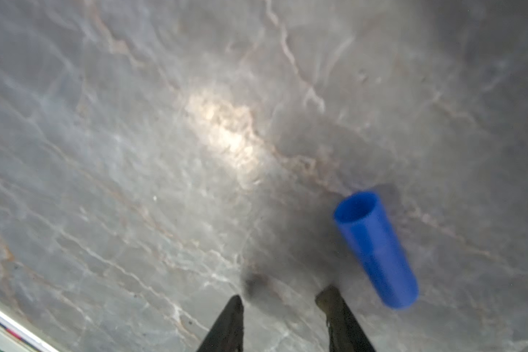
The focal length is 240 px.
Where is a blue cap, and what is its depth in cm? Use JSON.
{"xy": [360, 216], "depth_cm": 7.0}
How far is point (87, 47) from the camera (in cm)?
7.0
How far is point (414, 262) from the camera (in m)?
0.082
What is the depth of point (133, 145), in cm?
8.0
